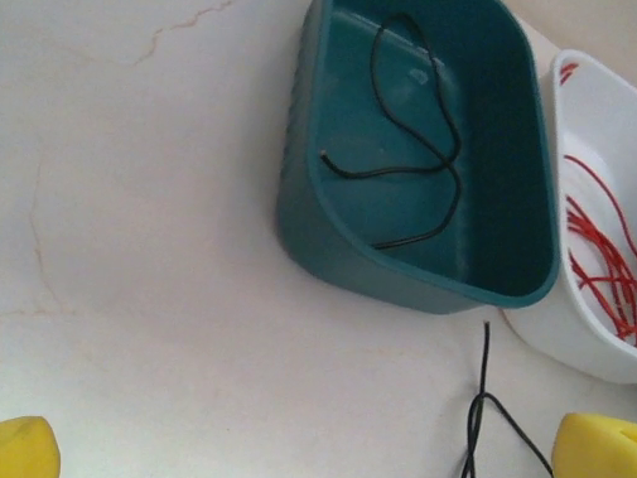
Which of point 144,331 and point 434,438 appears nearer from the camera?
point 144,331

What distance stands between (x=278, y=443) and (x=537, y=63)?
1.450 feet

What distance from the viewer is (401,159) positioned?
13.59 inches

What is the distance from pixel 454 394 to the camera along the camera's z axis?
0.969 feet

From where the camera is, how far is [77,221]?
228mm

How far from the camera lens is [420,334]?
0.300m

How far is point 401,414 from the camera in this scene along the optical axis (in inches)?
10.73

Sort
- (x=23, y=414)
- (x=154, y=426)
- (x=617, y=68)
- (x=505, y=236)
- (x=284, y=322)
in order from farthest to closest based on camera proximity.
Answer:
(x=617, y=68)
(x=505, y=236)
(x=284, y=322)
(x=154, y=426)
(x=23, y=414)

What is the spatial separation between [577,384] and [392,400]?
0.523 ft

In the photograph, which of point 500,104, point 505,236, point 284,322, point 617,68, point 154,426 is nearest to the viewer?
point 154,426

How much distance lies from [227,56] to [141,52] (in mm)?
54

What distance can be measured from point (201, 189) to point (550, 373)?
0.262 m

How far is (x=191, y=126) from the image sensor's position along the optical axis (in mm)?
278

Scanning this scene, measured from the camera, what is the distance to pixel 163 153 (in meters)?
0.263

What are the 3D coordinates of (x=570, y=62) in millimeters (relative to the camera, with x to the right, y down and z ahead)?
(195, -137, 396)

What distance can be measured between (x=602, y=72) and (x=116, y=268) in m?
0.396

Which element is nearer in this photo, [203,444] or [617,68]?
[203,444]

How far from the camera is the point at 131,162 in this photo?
0.829 ft

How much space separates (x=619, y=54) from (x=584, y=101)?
15.5cm

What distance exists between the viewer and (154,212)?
0.813 feet

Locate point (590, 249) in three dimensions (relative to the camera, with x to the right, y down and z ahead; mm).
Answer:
(223, 9, 415)

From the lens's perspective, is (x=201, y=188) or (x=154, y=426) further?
(x=201, y=188)

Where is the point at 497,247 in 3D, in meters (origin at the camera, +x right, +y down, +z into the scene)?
(0.113, 0.006, 0.319)
